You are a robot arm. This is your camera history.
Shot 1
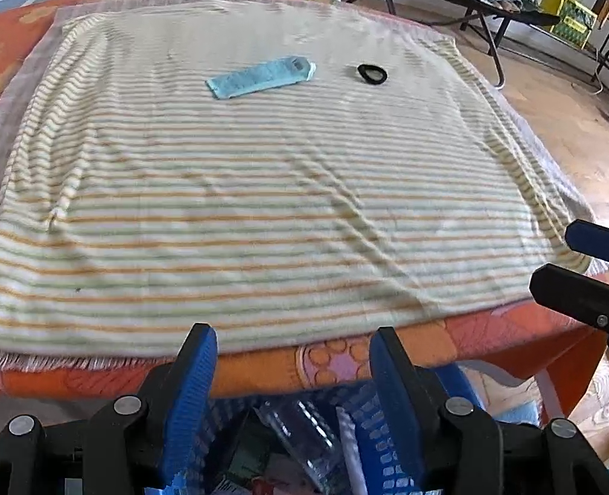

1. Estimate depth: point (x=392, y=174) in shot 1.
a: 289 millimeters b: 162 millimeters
a
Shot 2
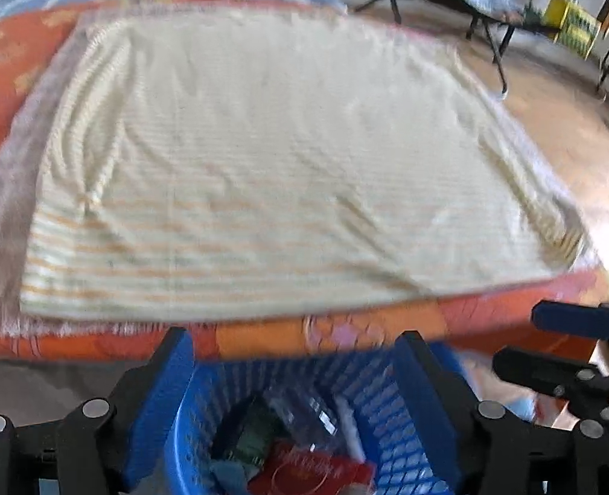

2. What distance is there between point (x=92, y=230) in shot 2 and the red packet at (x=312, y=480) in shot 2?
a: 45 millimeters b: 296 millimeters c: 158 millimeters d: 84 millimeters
b
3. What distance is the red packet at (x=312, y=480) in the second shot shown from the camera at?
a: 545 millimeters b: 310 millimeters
b
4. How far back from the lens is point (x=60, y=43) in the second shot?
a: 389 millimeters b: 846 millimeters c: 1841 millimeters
a
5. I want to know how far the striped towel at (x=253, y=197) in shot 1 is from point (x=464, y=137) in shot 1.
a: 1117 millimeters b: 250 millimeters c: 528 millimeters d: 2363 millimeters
b
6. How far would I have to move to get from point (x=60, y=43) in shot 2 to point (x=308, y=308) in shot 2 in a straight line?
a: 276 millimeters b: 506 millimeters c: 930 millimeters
b
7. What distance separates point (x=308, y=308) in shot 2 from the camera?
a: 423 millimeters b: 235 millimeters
b
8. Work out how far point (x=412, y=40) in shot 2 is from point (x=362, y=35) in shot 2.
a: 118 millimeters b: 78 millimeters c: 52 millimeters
a
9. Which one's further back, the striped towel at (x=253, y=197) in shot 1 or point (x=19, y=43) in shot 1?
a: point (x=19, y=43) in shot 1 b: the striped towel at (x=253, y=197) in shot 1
a
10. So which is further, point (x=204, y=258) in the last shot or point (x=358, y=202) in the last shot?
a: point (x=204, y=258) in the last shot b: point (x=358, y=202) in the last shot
b
